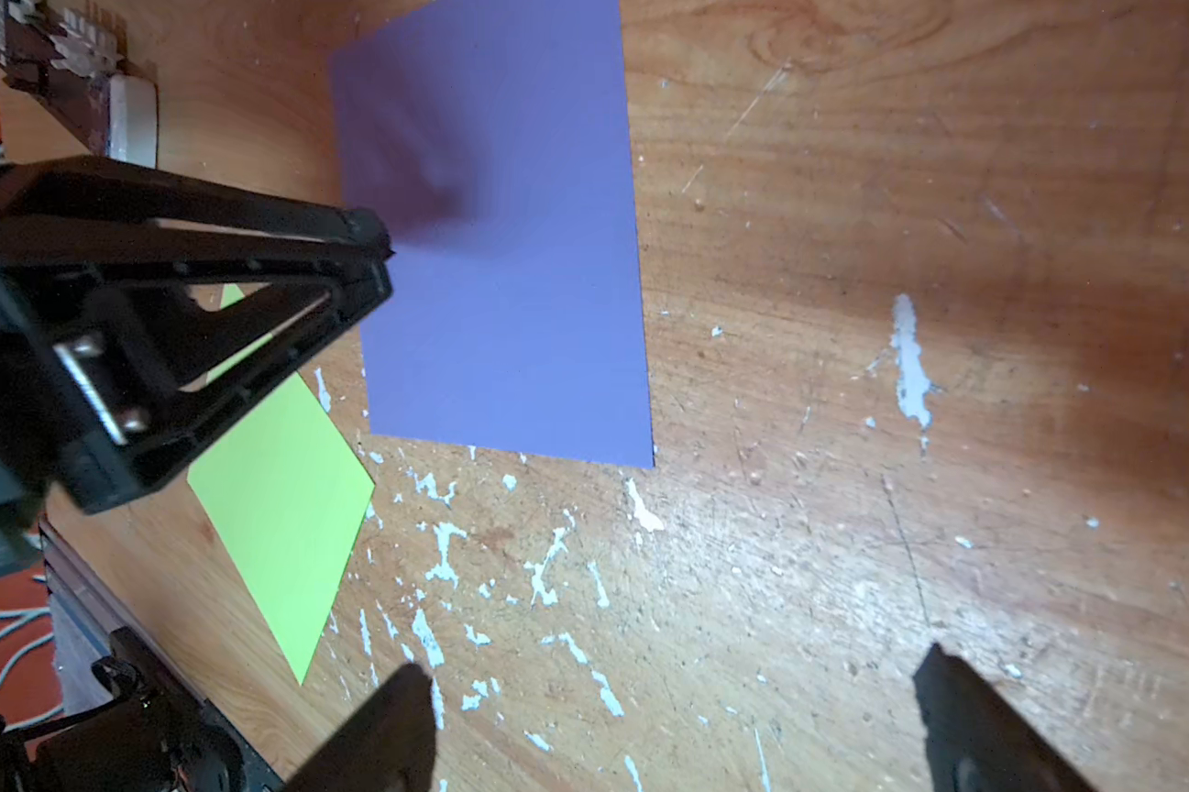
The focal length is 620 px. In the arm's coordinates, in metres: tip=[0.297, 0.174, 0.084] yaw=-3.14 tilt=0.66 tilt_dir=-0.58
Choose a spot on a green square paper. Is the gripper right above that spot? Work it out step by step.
Green square paper: at (284, 501)
Spot straight below the gripper: (840, 529)
Offset right in the picture ≈ -0.289 m
Offset up in the picture ≈ -0.053 m (measured parallel to the ground, though from here the point appears above the landing spot)
Picture right, in the arm's axes = (cos(yaw), sin(yaw)) = (cos(-3.14), sin(-3.14)) = (-1.000, -0.002)
Picture up, in the arm's axes = (-sin(yaw), cos(yaw)) = (0.002, -1.000)
Move = offset right * picture right + offset up * picture up = -0.289 * (-1.000, -0.002) + (-0.053) * (0.002, -1.000) = (0.289, 0.054) m
Target = tip + move = (0.297, 0.174) + (0.289, 0.054) = (0.586, 0.228) m
Distance to move = sqrt(0.289^2 + 0.054^2) = 0.294 m
Lined up (within 0.02 m)? 0.294 >= 0.02, so no
